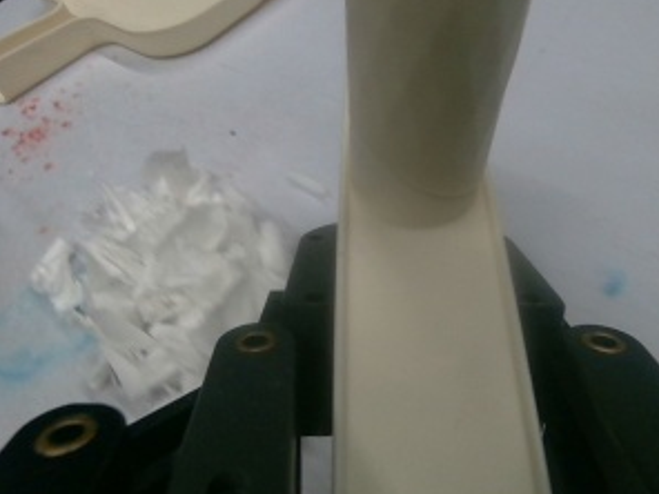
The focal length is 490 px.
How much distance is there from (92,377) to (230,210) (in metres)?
0.083

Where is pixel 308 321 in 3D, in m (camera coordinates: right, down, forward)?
(-0.003, 0.013, 0.083)

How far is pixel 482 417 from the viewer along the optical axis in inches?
2.61

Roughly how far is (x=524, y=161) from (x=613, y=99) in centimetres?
5.7

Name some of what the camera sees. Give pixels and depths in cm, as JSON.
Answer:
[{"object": "scraps", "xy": [159, 285], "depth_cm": 19.3}, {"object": "brush", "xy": [426, 261], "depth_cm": 8.6}]

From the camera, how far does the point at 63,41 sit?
0.302m

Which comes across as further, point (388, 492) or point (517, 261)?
point (517, 261)

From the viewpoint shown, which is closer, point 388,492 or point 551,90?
point 388,492

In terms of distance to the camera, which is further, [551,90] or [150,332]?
[551,90]

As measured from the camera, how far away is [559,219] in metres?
0.178

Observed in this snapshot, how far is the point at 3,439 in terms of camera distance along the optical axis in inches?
6.67

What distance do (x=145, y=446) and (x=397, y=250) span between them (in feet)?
0.165

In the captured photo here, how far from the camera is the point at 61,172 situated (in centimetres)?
25.0

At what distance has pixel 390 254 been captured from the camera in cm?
8.7

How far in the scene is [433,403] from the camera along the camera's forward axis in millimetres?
68

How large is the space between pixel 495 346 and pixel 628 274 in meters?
0.116

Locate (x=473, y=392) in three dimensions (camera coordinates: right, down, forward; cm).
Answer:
(2.1, 2.1, 6.9)

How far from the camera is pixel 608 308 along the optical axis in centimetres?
15.4
